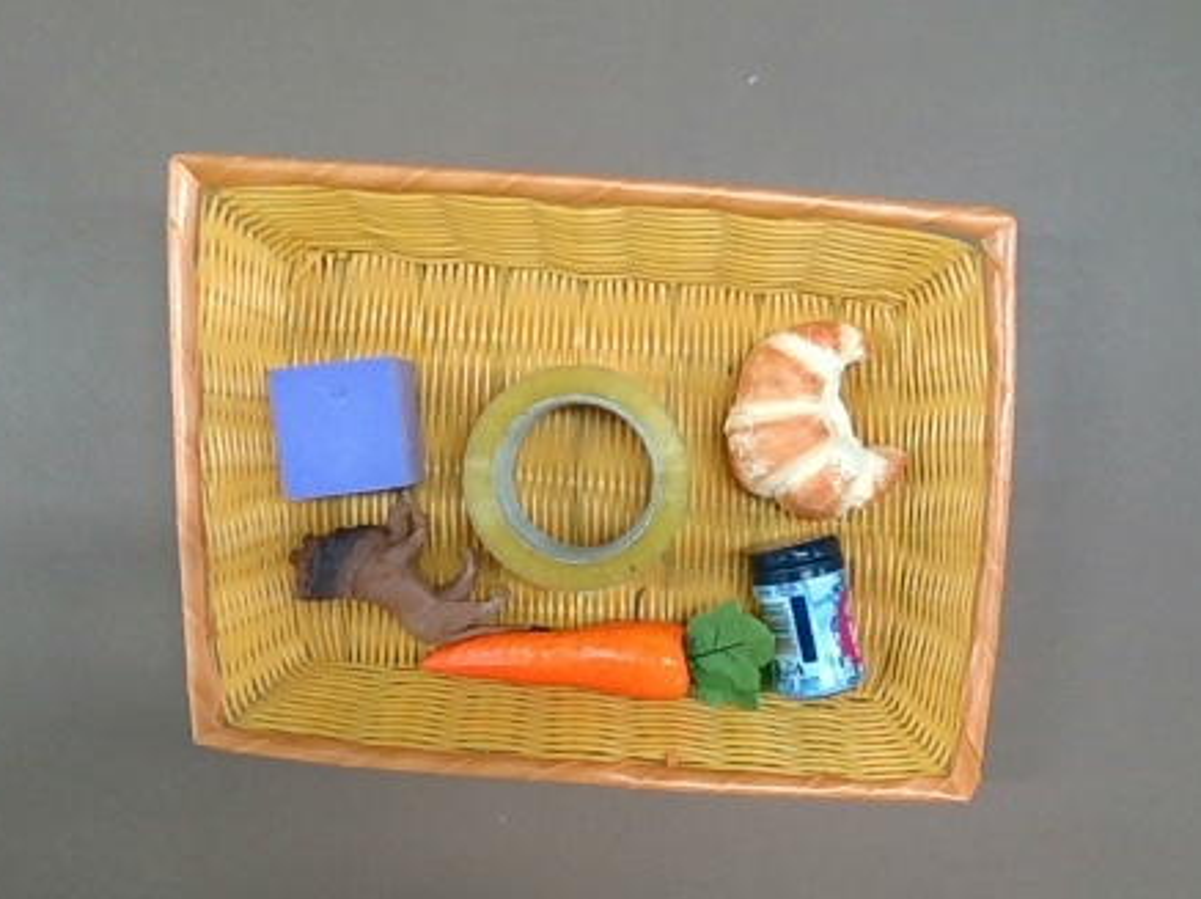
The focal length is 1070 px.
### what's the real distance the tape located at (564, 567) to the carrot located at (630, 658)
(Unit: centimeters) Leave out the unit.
5.7

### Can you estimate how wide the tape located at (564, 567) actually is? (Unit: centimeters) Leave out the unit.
10.9

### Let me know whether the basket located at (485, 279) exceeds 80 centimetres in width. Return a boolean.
false

